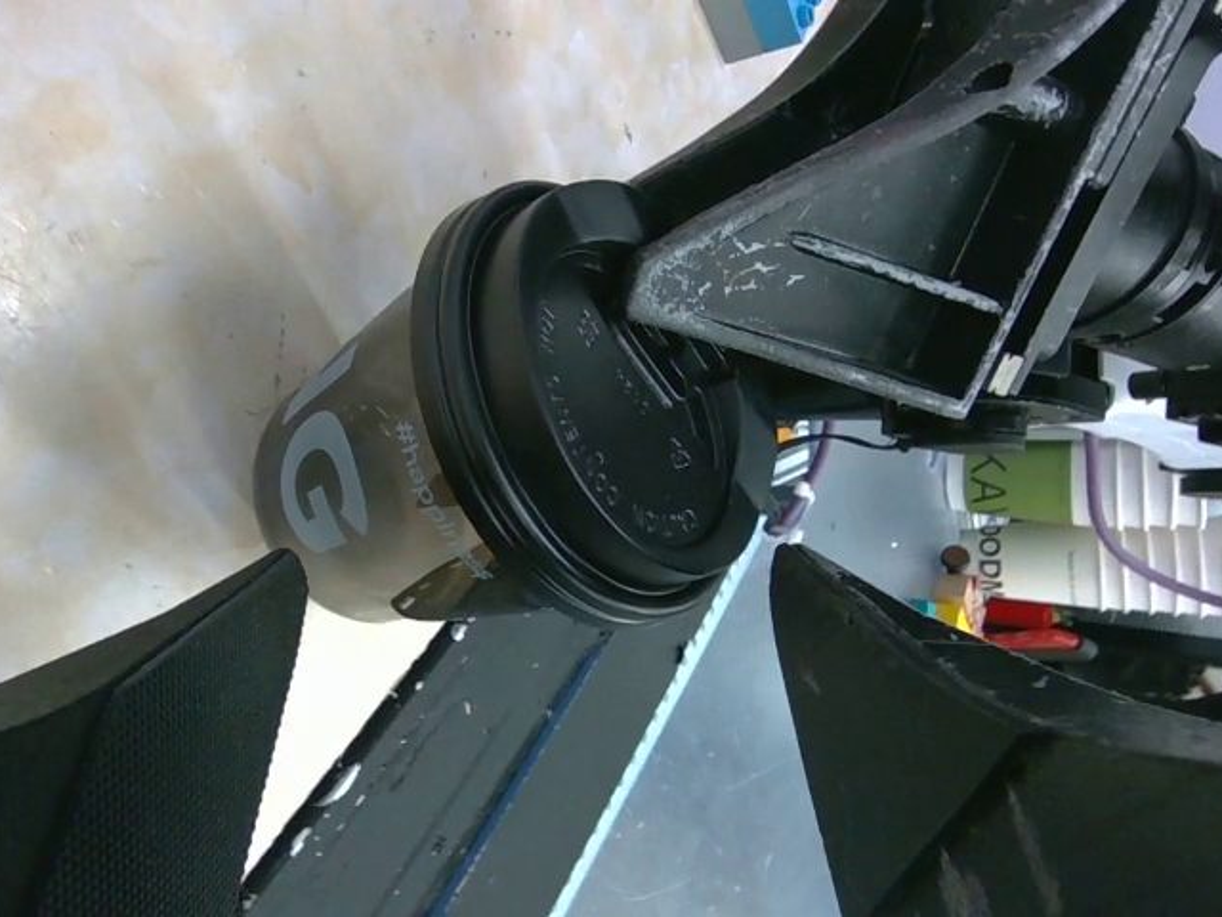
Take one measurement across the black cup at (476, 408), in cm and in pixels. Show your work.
Real size ≈ 6.4 cm
Opposite edges: (409, 291), (598, 621)
Size in pixels = √((598 − 409)² + (621 − 291)²) = 380 px
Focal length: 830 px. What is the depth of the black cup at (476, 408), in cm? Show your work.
Depth = focal length × real size ÷ size in pixels = 830 × 6.4 ÷ 380 = 14.0 cm
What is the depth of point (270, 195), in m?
0.21
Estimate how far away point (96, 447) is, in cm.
17.9
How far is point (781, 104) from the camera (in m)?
0.19
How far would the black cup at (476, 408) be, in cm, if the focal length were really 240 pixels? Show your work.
Depth = focal length × real size ÷ size in pixels = 240 × 6.4 ÷ 380 = 4.0 cm
